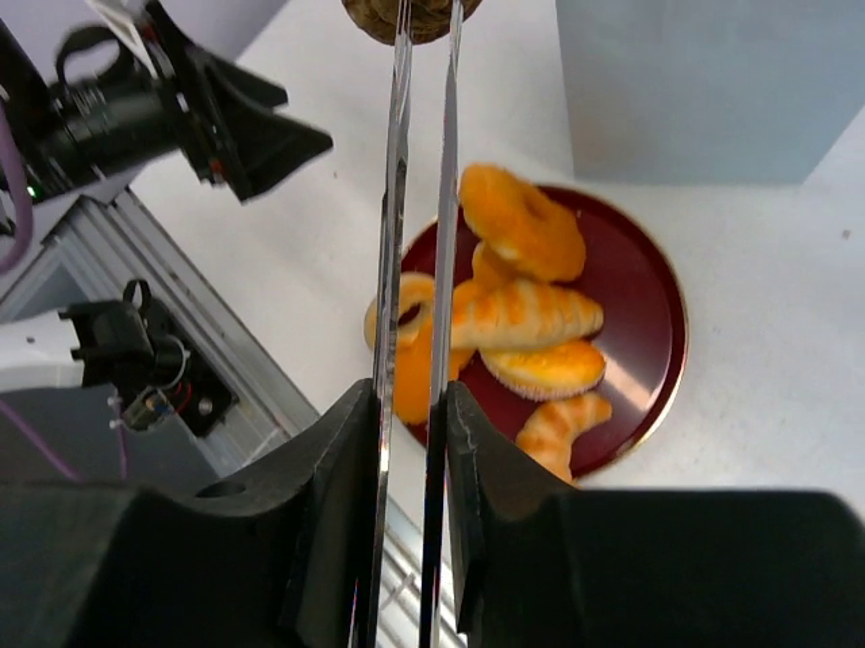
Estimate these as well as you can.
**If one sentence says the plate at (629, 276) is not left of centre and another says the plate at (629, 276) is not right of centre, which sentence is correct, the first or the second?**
The first.

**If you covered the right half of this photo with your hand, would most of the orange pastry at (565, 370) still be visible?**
No.

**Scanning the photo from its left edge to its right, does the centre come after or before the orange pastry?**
Before.

